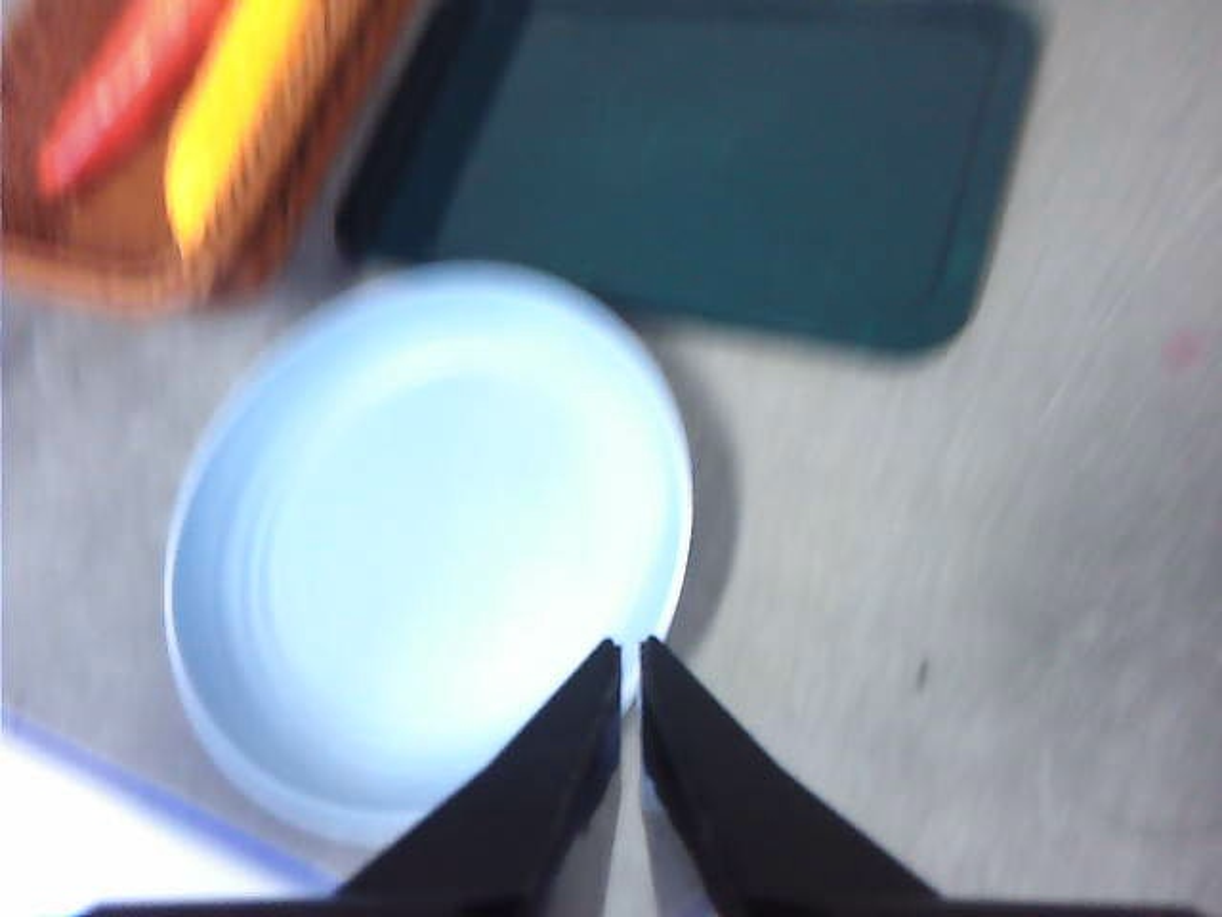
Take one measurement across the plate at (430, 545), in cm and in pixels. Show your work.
Real span ≈ 20.2 cm
Opposite edges: (182, 701), (651, 360)
Span in the image = √((651 − 182)² + (701 − 360)²) = 580 px
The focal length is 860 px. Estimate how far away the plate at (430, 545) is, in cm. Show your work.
Depth = focal length × real span ÷ span in the image = 860 × 20.2 ÷ 580 = 30.0 cm
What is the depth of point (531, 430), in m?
0.32
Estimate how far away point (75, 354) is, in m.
0.40
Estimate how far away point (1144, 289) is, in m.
0.28
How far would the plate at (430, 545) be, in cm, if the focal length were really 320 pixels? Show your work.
Depth = focal length × real span ÷ span in the image = 320 × 20.2 ÷ 580 = 11.1 cm
